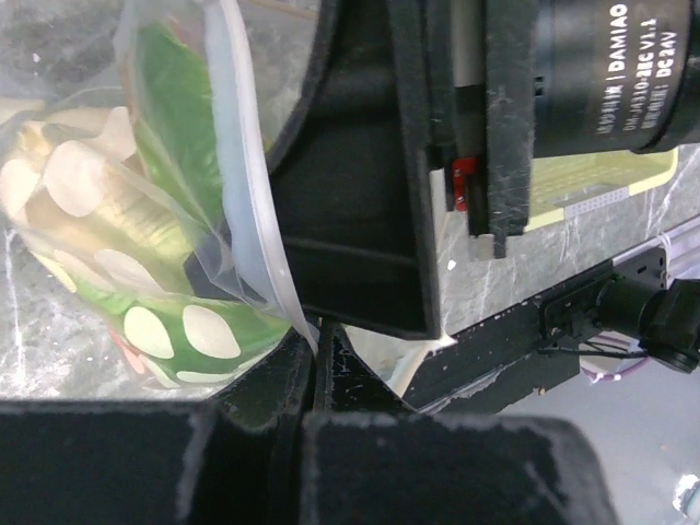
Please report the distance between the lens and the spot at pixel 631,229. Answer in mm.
565 millimeters
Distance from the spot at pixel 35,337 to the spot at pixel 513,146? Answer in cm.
35.5 centimeters
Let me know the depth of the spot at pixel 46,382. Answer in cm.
34.0 centimeters
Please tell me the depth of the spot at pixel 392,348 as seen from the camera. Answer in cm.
44.8 centimeters
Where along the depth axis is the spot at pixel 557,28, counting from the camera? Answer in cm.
10.4 centimeters
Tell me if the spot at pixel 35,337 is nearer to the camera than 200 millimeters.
No
